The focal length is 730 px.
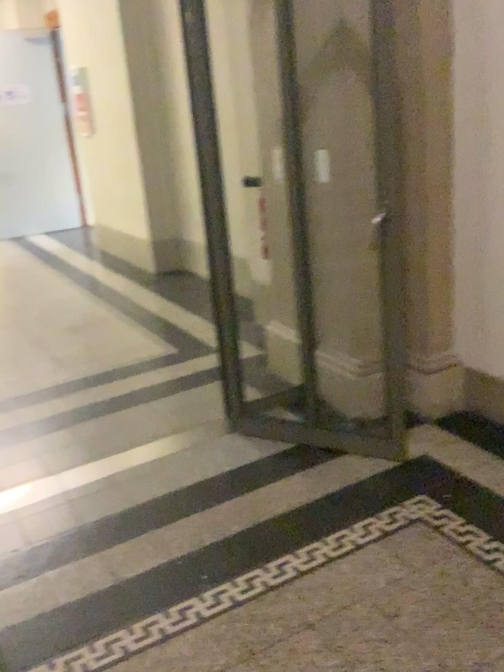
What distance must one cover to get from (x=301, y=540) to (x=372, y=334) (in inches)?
42.1

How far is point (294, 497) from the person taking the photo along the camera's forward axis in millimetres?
2815

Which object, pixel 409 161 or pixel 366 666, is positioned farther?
pixel 409 161

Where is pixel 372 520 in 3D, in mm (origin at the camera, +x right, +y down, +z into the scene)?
(429, 655, 2630)

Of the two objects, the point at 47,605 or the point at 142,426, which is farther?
the point at 142,426

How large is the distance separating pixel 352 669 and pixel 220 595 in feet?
1.63

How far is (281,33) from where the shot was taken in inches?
121

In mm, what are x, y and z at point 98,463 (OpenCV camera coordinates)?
(-667, 549, 3220)

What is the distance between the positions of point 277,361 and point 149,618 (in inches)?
69.8

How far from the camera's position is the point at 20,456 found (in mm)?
3337

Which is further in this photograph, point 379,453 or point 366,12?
point 379,453

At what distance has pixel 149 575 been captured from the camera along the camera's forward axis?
8.05 ft

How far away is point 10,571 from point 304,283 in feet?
5.99

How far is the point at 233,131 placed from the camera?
4.64 m

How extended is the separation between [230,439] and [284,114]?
1.51 m

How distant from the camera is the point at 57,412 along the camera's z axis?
12.4 ft

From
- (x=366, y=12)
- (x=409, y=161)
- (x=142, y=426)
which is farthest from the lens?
(x=142, y=426)

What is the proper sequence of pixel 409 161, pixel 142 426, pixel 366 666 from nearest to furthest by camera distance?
pixel 366 666 < pixel 409 161 < pixel 142 426

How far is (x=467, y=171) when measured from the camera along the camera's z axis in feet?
9.88

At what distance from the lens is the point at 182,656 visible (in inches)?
82.9

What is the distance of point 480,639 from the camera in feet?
6.75

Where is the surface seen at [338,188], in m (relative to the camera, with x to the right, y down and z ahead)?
(0.38, -0.65, 3.18)

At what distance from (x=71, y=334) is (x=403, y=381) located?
2.47 metres
